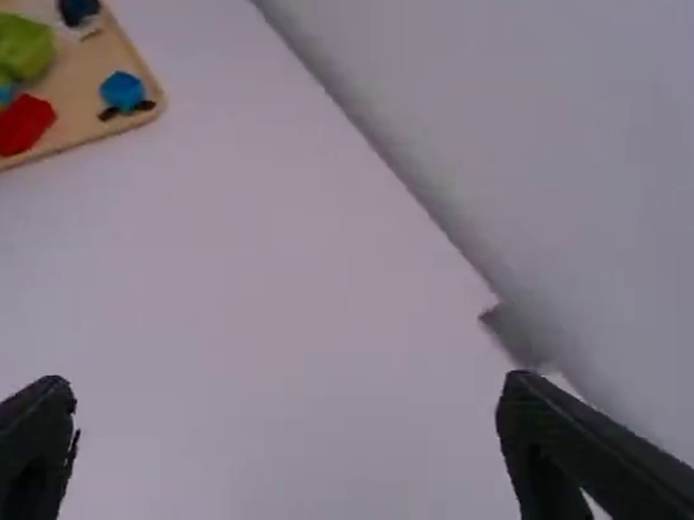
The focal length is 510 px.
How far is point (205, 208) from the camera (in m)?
0.460
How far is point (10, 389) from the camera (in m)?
0.356
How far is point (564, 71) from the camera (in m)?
0.336
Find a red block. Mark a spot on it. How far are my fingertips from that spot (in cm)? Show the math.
Where the fingertips would meet: pixel (289, 402), depth ≈ 9.5 cm
Red block: pixel (16, 127), depth ≈ 46.5 cm
Forward = object depth - fingertip depth = 46.5 - 9.5 = 37.0 cm
Right of the fingertips ≈ -25.0 cm
Down from the fingertips ≈ -11.8 cm
Straight-line distance = √(forward² + right² + down²) = √(37.0² + (-25.0)² + (-11.8)²) = 46.2 cm
